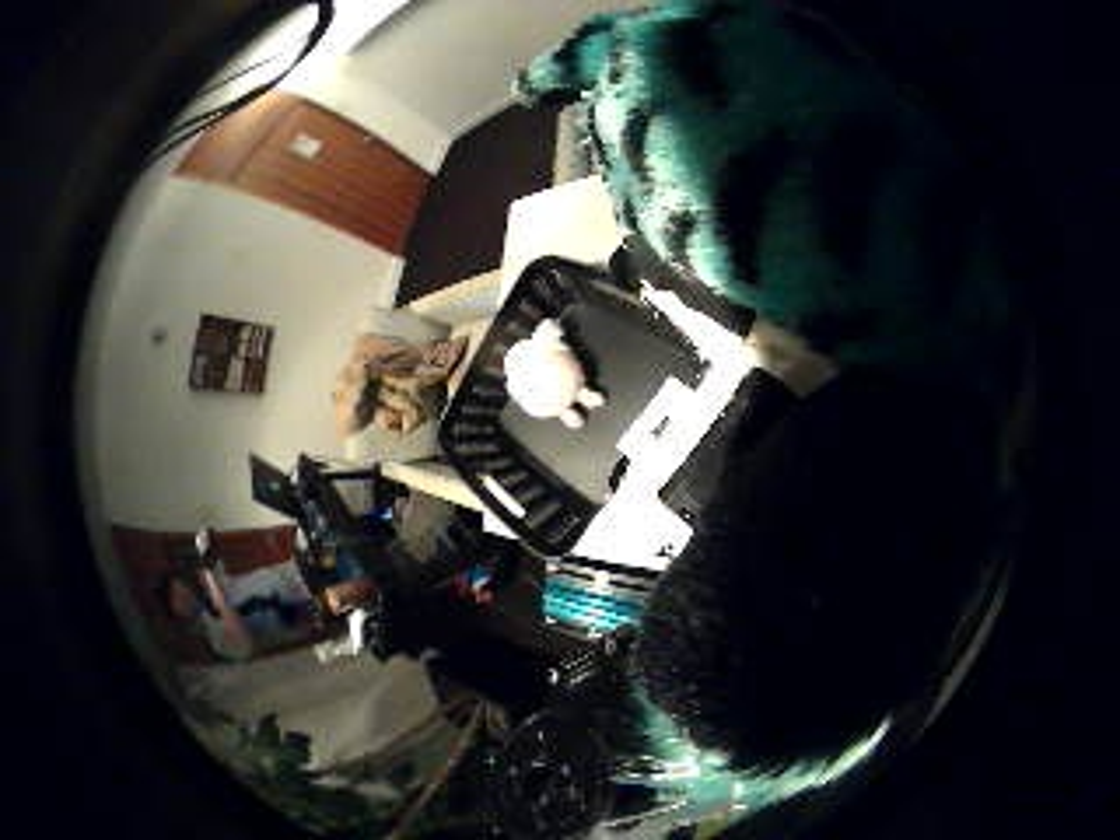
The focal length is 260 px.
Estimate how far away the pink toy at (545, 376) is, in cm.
42.7
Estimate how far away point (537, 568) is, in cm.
121.6
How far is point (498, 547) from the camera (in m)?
1.052
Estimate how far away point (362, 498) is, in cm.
207.2
